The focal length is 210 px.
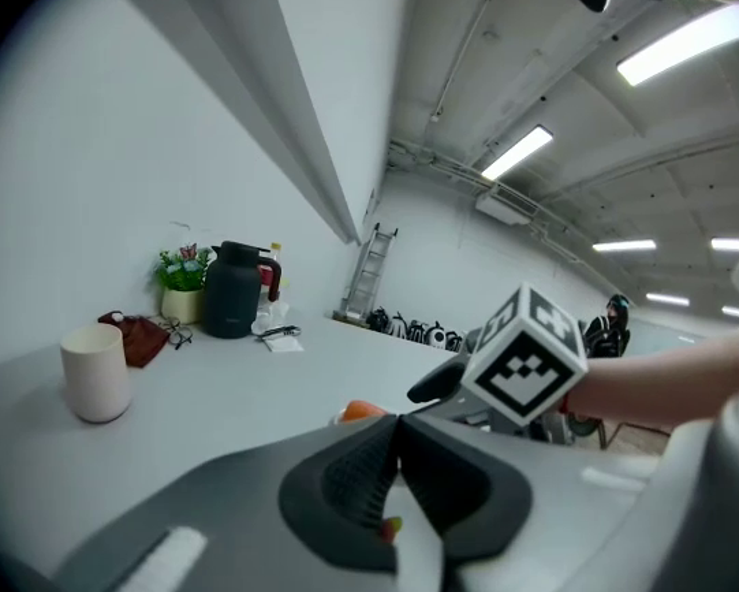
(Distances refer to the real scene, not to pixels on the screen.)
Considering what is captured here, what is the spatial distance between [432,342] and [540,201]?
322.5 cm

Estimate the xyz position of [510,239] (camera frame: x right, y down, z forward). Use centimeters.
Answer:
(275.9, -116.8, 351.2)

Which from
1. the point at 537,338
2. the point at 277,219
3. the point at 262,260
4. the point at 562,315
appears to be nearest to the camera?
the point at 537,338

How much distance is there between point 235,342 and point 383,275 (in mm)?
3257

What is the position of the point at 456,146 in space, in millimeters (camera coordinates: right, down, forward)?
(1228, -2233, 2549)

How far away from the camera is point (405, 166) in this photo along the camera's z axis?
3.355 meters

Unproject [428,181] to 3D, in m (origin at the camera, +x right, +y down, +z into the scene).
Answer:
(1.058, -2.177, 3.538)

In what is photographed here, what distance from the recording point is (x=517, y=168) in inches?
97.72

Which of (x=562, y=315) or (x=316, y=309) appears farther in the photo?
(x=316, y=309)

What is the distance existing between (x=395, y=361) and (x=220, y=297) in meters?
0.481

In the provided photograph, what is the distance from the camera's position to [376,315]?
320.5 cm

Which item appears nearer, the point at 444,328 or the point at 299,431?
the point at 299,431

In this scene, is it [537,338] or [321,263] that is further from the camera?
[321,263]

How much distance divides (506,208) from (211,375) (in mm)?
4020

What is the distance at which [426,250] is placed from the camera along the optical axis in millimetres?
3567

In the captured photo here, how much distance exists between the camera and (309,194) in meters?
1.198

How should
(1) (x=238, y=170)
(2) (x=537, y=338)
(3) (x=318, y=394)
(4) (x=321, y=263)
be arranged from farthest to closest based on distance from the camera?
(4) (x=321, y=263) → (1) (x=238, y=170) → (3) (x=318, y=394) → (2) (x=537, y=338)

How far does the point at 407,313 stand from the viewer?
3.595 m

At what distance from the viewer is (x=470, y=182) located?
3.064m

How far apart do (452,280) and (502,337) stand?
3.736m

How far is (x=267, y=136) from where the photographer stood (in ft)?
2.032

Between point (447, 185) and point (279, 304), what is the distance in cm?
404.5

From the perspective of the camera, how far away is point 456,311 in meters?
3.566
